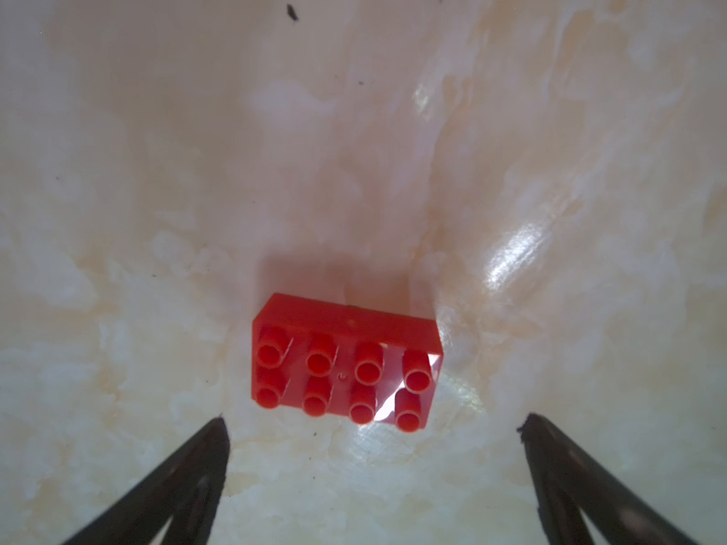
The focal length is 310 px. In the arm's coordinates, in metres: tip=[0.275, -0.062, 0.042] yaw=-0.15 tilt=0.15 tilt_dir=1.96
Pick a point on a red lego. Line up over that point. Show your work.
Red lego: pixel (342, 360)
Going straight down, the gripper lands at: (373, 408)
Error right in the picture ≈ -0.010 m
Error up in the picture ≈ 0.015 m
Picture right, in the arm's axes = (cos(yaw), sin(yaw)) = (cos(-0.15), sin(-0.15)) = (0.989, -0.149)
Picture up, in the arm's axes = (-sin(yaw), cos(yaw)) = (0.149, 0.989)
Move = error right * picture right + error up * picture up = -0.010 * (0.989, -0.149) + 0.015 * (0.149, 0.989) = (-0.008, 0.016) m
Goal = tip + move = (0.275, -0.062) + (-0.008, 0.016) = (0.267, -0.046) m
Distance to move = sqrt((-0.008)^2 + 0.016^2) = 0.018 m
Already lined up (within 0.02 m)? 0.018 < 0.02, so yes
